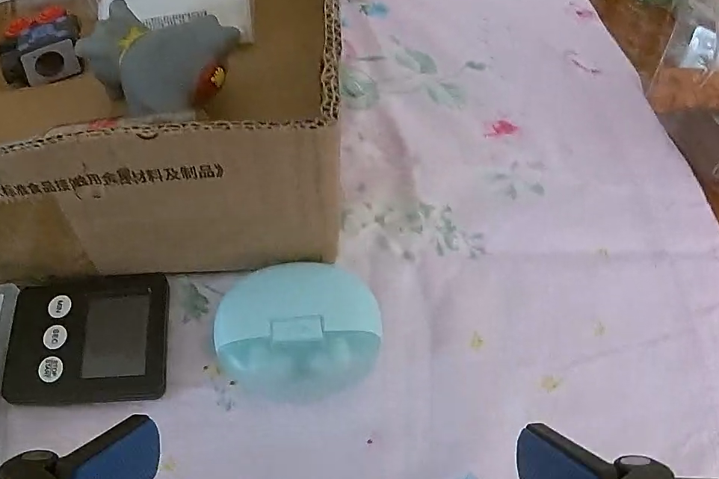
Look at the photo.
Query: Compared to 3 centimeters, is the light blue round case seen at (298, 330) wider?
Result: yes
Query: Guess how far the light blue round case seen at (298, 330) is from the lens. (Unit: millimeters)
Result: Depth: 187 millimeters.
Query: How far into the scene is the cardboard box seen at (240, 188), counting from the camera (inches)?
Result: Approximately 7 inches.
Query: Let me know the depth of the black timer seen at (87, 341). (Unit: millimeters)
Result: Close to 198 millimeters.
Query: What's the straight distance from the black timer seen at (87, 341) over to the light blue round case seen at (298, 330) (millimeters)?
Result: It comes to 84 millimeters.
